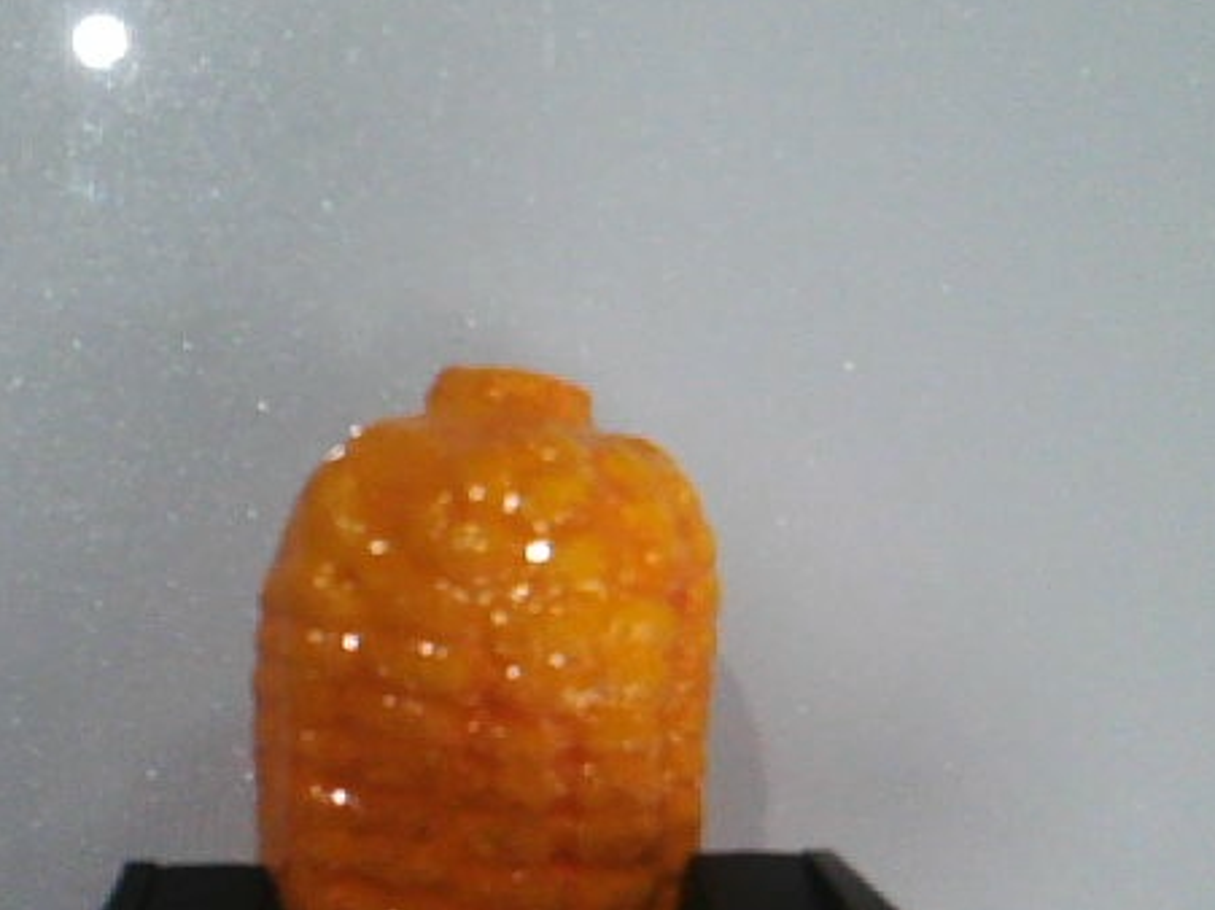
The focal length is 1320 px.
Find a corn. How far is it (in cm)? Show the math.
Position in the image: (483, 674)
Edges: (262, 823), (699, 823)
Apparent size = 699 - 262 = 437 px
True size ≈ 3.7 cm
Depth = focal length * true size / apparent size = 1320 * 3.7 / 437 = 11.2 cm
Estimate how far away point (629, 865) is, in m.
0.108
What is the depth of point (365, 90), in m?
0.165
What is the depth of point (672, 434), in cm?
16.2
